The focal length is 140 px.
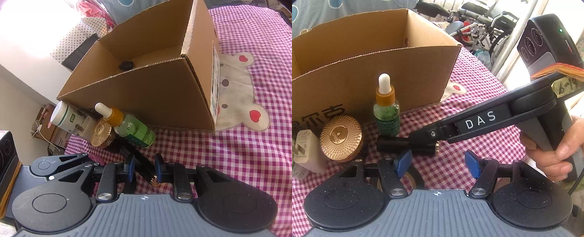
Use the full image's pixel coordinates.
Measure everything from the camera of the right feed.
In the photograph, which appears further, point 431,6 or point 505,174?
point 431,6

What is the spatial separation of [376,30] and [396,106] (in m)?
0.227

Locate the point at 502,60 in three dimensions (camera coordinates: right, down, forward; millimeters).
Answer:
(557, -519, 1009)

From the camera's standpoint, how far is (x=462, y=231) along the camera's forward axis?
36 mm

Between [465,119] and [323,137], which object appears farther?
[323,137]

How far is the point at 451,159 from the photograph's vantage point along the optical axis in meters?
0.179

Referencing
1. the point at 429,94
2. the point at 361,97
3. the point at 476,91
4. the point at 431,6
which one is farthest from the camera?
the point at 431,6

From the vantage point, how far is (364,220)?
3.5 centimetres

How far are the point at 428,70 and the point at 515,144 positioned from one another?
0.195m

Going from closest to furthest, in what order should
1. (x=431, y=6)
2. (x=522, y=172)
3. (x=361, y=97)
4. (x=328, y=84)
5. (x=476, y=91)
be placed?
(x=522, y=172)
(x=328, y=84)
(x=361, y=97)
(x=476, y=91)
(x=431, y=6)

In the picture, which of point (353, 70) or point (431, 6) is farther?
point (431, 6)

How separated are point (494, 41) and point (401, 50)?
4.015 feet

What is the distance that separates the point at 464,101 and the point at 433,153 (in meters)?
0.119

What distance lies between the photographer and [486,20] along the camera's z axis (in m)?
0.855

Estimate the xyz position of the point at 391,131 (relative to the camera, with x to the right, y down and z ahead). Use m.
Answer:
(-0.056, 0.013, 0.157)

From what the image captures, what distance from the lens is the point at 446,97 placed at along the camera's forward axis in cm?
24.3

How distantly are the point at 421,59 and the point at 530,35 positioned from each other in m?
0.120

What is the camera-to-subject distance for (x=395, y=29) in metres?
0.255

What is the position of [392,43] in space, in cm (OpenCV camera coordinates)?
(-11.1, -18.9, 28.5)

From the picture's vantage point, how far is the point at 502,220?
0.040 m

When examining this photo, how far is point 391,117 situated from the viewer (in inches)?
5.57

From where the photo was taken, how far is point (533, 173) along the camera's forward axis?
0.224 ft
